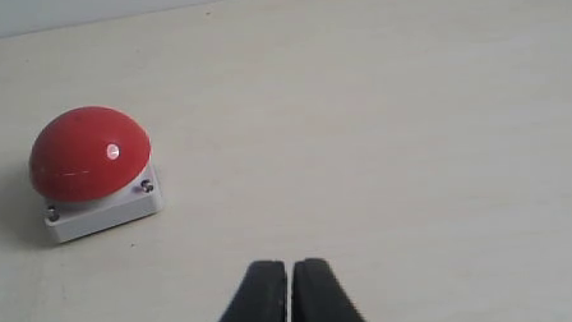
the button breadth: 8.7 cm
